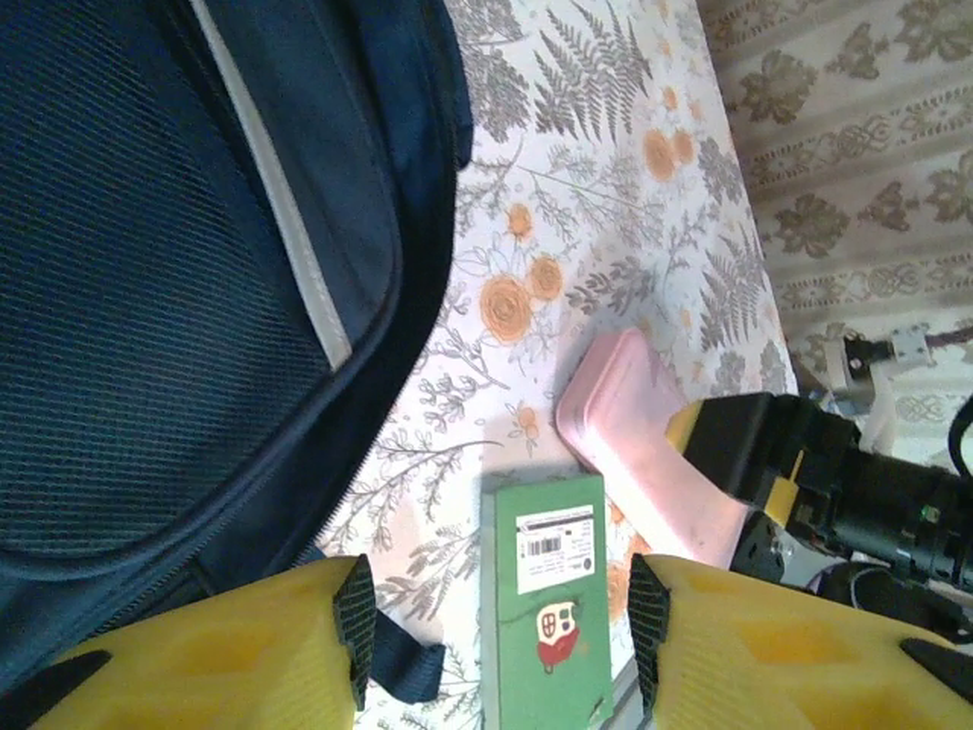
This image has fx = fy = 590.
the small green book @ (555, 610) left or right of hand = right
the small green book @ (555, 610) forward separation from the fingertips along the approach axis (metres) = 0.173
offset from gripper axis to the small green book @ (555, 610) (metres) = right 0.034, then down 0.201
